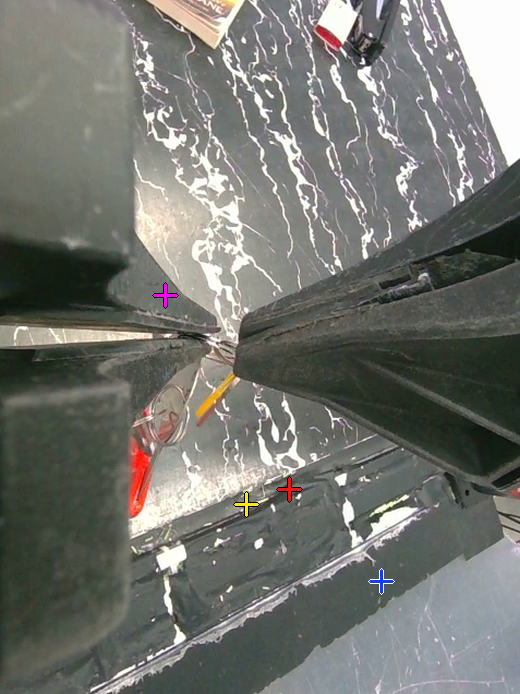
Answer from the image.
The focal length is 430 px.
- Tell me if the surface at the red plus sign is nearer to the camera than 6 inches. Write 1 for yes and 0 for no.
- 0
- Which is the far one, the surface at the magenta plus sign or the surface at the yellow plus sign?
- The surface at the yellow plus sign
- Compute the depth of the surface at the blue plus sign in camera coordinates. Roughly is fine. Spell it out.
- Fifteen inches
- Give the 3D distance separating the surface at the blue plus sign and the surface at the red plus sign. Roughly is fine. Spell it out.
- Five inches
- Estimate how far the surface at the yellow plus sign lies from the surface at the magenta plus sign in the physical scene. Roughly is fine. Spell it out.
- Eleven inches
